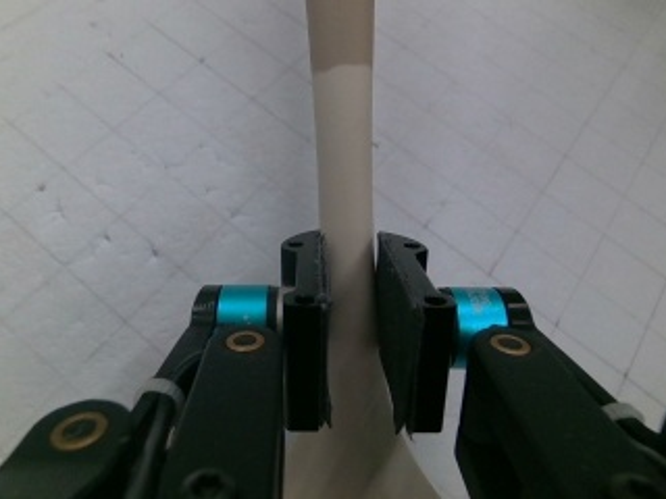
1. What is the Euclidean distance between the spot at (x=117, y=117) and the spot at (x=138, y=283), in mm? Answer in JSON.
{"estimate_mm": 56}
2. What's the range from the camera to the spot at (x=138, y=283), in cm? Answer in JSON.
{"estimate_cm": 12.1}
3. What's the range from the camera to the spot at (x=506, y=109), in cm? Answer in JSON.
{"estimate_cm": 16.9}
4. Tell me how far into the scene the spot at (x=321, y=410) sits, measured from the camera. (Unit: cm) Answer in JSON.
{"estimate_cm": 7.7}
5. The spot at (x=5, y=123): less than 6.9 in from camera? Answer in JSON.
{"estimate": true}
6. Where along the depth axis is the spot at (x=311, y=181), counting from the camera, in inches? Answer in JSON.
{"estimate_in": 5.6}
